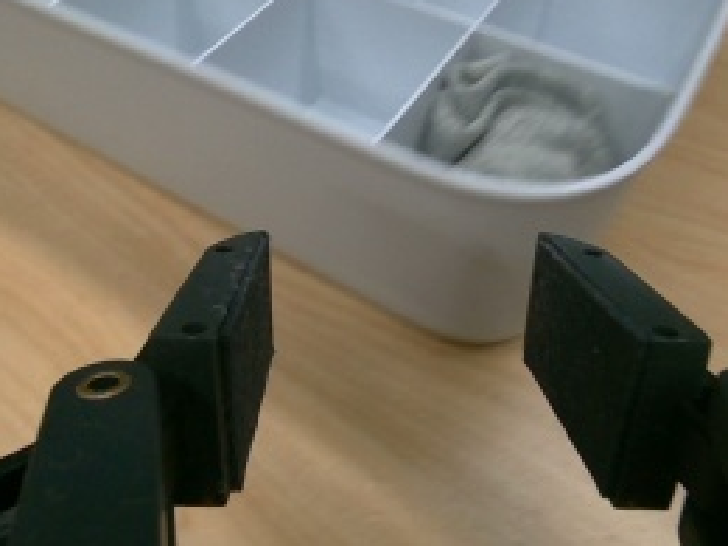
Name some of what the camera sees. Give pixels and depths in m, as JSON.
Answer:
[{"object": "grey cloth", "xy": [522, 130], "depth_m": 0.179}]

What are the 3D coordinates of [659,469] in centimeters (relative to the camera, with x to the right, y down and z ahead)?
(3.7, 2.5, 7.8)

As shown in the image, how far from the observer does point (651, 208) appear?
216 millimetres

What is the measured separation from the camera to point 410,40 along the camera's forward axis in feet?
0.660

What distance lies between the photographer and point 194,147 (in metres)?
0.172

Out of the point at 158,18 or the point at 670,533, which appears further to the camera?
the point at 158,18

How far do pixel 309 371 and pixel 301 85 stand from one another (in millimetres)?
110

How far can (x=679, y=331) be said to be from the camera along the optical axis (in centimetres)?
7.5

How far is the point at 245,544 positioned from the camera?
0.158 m

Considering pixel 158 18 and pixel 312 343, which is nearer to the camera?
pixel 312 343

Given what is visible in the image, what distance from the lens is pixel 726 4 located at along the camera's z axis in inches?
5.91

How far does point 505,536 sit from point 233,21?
212 millimetres

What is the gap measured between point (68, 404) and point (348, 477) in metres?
0.115

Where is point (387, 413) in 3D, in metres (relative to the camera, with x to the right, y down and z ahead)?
(0.007, 0.040, 0.176)

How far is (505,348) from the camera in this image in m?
0.186

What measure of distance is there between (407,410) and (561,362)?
8.9cm

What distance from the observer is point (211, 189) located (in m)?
0.190

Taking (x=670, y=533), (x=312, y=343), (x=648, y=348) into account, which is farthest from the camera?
(x=312, y=343)
